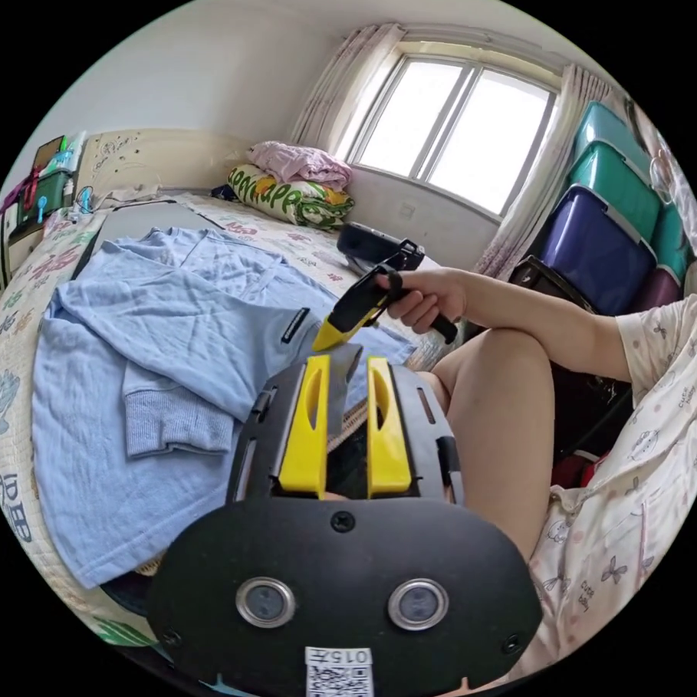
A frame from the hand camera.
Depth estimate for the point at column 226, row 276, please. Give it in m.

0.400 meters.

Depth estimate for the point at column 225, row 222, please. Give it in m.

0.798 meters.

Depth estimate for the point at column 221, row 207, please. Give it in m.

1.138 meters.

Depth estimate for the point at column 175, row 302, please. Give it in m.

0.287 meters.

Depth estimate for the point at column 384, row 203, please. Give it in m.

1.392 meters.

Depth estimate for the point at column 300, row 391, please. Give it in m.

0.094 meters.

